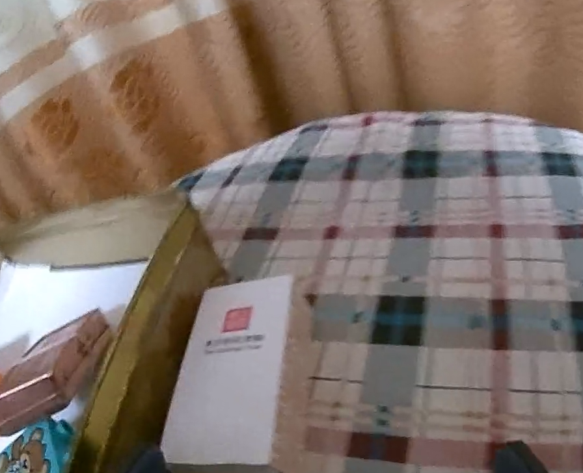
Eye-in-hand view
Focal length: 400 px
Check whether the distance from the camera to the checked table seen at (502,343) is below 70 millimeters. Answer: No.
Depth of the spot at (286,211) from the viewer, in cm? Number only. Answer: 23
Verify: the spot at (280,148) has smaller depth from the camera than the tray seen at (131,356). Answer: No.
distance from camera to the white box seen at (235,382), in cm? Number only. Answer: 12
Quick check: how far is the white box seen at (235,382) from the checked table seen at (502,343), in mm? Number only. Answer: 99
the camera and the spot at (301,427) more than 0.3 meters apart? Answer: No.
